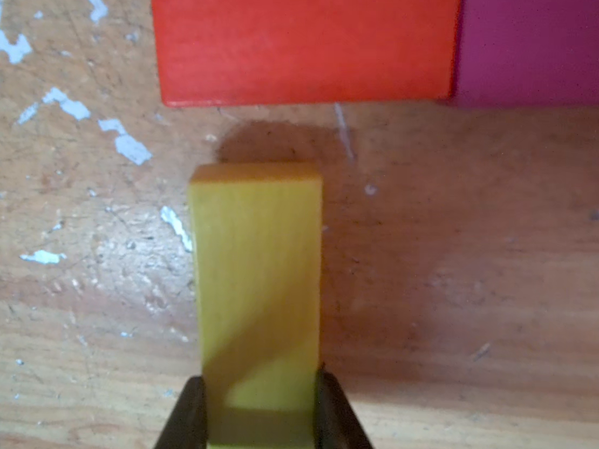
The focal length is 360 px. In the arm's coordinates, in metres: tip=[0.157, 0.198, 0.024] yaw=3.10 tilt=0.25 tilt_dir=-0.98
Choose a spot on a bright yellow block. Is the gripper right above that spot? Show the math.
Bright yellow block: at (256, 206)
Going straight down, the gripper lands at: (264, 396)
Gap right in the image ≈ -0.001 m
Gap up in the image ≈ 0.050 m
Image right, in the arm's axes = (cos(yaw), sin(yaw)) = (cos(3.10), sin(3.10)) = (-0.999, 0.042)
Image up, in the arm's axes = (-sin(yaw), cos(yaw)) = (-0.042, -0.999)
Move = gap right × image right + gap up × image up = -0.001 × (-0.999, 0.042) + 0.050 × (-0.042, -0.999) = (-0.001, -0.050) m
Target = tip + move = (0.157, 0.198) + (-0.001, -0.050) = (0.156, 0.148) m
Length of the move = √((-0.001)² + (-0.050)²) = 0.050 m
Lined up (within 0.02 m)? 0.050 ≥ 0.02, so no
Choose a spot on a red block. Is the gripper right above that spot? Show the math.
Red block: at (321, 17)
Going straight down, the gripper lands at: (264, 396)
Gap right in the image ≈ 0.010 m
Gap up in the image ≈ 0.086 m
Image right, in the arm's axes = (cos(yaw), sin(yaw)) = (cos(3.10), sin(3.10)) = (-0.999, 0.042)
Image up, in the arm's axes = (-sin(yaw), cos(yaw)) = (-0.042, -0.999)
Move = gap right × image right + gap up × image up = 0.010 × (-0.999, 0.042) + 0.086 × (-0.042, -0.999) = (-0.014, -0.085) m
Target = tip + move = (0.157, 0.198) + (-0.014, -0.085) = (0.143, 0.113) m
Length of the move = √((-0.014)² + (-0.085)²) = 0.086 m
Lined up (within 0.02 m)? 0.086 ≥ 0.02, so no
